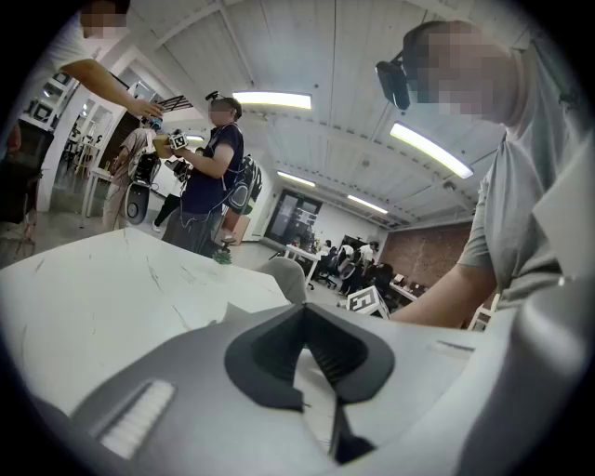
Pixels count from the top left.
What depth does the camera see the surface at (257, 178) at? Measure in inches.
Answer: 39.8 in.
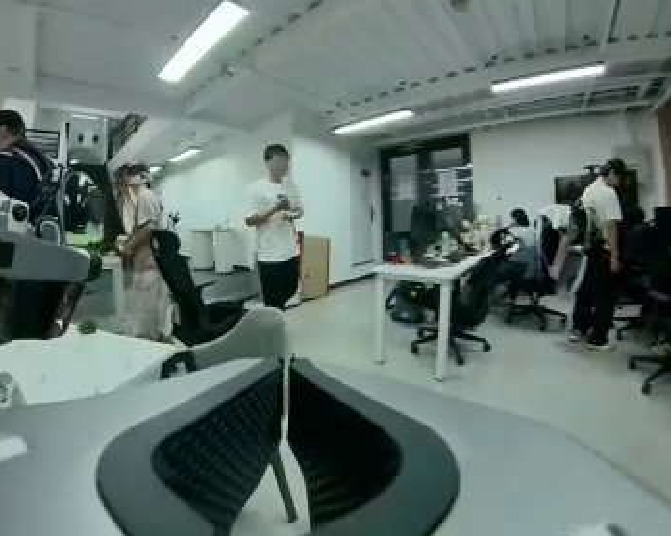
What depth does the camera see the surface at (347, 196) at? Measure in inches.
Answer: 189.5 in.
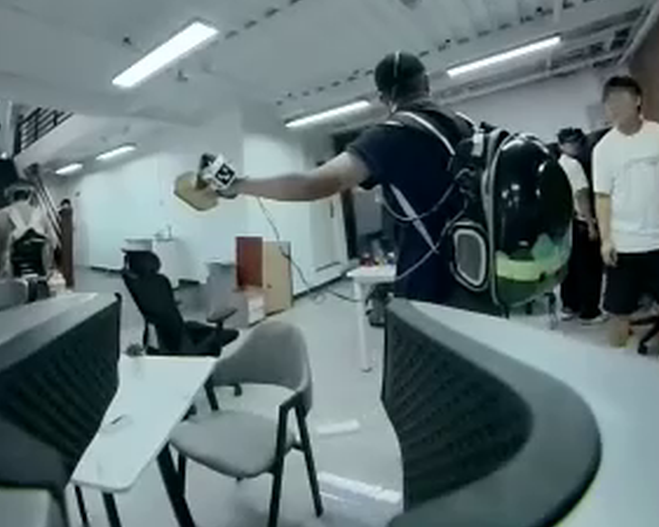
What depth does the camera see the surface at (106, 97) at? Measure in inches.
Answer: 134.1 in.
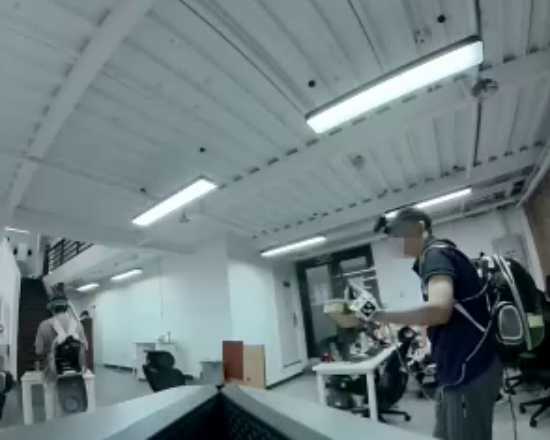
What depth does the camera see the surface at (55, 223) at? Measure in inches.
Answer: 130.3 in.
